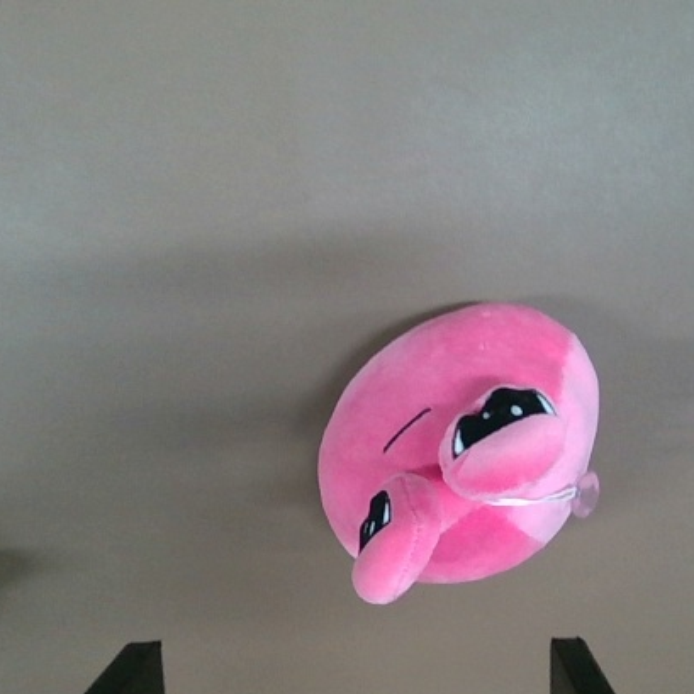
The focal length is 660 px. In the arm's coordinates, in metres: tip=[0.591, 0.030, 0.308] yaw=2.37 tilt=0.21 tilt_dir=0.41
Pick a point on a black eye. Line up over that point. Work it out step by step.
Black eye: at (380, 513)
Where the gripper would land: (407, 404)
Gap right in the image ≈ -0.010 m
Gap up in the image ≈ -0.033 m
Image right, in the arm's axes = (cos(yaw), sin(yaw)) = (cos(2.37), sin(2.37)) = (-0.717, 0.697)
Image up, in the arm's axes = (-sin(yaw), cos(yaw)) = (-0.697, -0.717)
Move = gap right × image right + gap up × image up = -0.010 × (-0.717, 0.697) + (-0.033) × (-0.697, -0.717) = (0.030, 0.017) m
New position = tip + move = (0.591, 0.030) + (0.030, 0.017) = (0.621, 0.047) m
Distance to move = √(0.030² + 0.017²) = 0.034 m
Lined up before moving (within 0.02 m)? 0.034 ≥ 0.02, so no
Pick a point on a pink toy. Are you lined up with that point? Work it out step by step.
Pink toy: at (458, 436)
Where the gripper would land: (407, 404)
Gap right in the image ≈ 0.026 m
Gap up in the image ≈ 0.005 m, ignoring height (the point only appears below the landing spot because of the viewpoint)
Image right, in the arm's axes = (cos(yaw), sin(yaw)) = (cos(2.37), sin(2.37)) = (-0.717, 0.697)
Image up, in the arm's axes = (-sin(yaw), cos(yaw)) = (-0.697, -0.717)
Move = gap right × image right + gap up × image up = 0.026 × (-0.717, 0.697) + 0.005 × (-0.697, -0.717) = (-0.022, 0.015) m
New position = tip + move = (0.591, 0.030) + (-0.022, 0.015) = (0.569, 0.045) m
Distance to move = √((-0.022)² + 0.015²) = 0.027 m
Lined up (within 0.02 m)? 0.027 ≥ 0.02, so no
